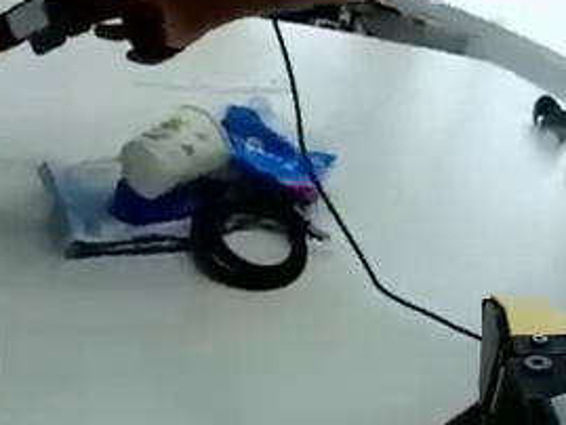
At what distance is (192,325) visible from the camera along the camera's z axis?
30.2cm

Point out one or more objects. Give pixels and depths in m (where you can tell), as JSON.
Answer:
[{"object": "white roll", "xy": [173, 154], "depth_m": 0.359}, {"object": "black cable coil", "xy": [249, 236]}, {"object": "flat bluish packet", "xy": [85, 207], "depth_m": 0.349}, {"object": "blue cloth", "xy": [272, 154], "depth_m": 0.466}]

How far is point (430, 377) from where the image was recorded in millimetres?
314

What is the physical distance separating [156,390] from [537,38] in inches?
111.11

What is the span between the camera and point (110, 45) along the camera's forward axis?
73.4cm

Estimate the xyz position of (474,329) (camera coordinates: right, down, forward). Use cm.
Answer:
(17.4, 11.2, 37.1)

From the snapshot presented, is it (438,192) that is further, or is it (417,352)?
(438,192)

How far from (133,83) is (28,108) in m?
0.191

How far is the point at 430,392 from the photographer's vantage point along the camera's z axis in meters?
0.303

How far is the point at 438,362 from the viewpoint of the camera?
0.330 meters

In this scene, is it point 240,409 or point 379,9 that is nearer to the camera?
point 240,409

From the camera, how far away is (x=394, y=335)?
34.5 cm

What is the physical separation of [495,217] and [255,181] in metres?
0.350

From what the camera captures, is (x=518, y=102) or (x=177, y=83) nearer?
(x=177, y=83)

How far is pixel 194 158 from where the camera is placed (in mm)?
373

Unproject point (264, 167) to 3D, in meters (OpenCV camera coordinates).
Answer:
(-0.018, -0.044, 0.432)

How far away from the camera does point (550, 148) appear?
94.5cm

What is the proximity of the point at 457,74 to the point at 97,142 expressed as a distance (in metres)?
1.268
